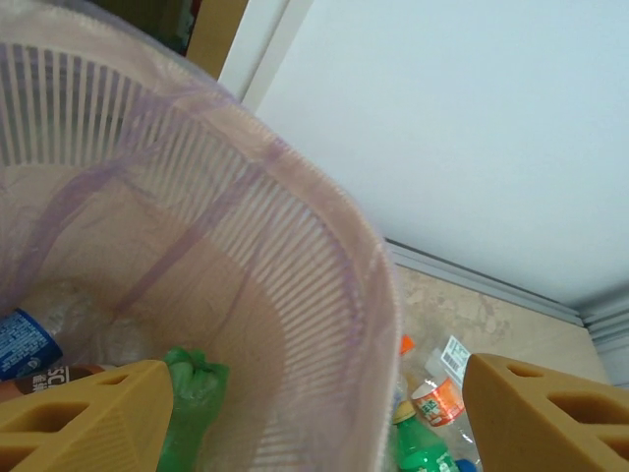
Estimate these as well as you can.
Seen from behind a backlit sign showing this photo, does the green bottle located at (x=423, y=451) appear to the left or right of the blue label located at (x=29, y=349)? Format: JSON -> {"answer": "left"}
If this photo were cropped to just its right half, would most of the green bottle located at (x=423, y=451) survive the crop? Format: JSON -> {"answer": "yes"}
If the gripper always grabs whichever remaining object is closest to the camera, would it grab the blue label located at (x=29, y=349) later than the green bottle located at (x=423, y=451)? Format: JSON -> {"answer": "no"}
